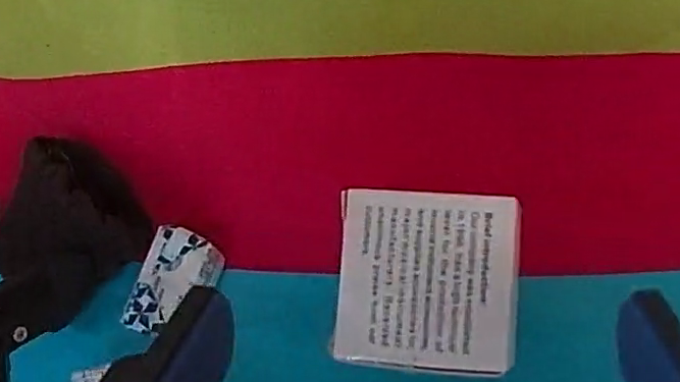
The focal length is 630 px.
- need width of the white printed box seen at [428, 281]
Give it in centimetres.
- It measures about 4.0 cm.
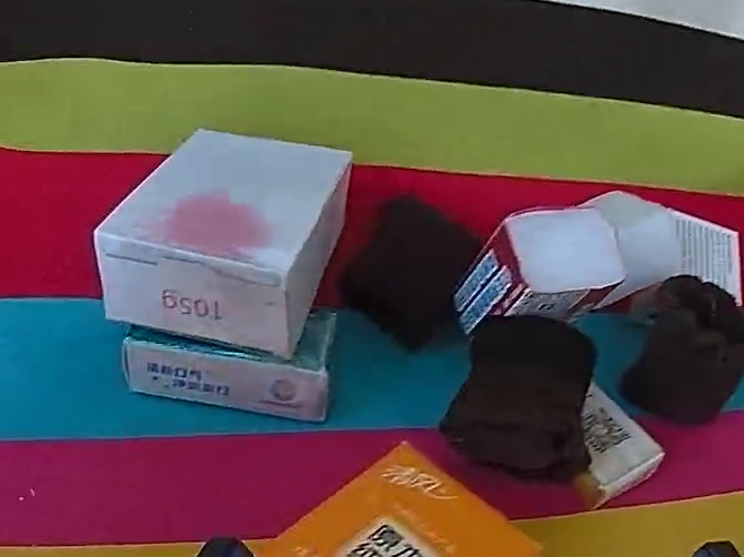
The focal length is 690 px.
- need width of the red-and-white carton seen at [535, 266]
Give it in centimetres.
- It measures about 3.4 cm.
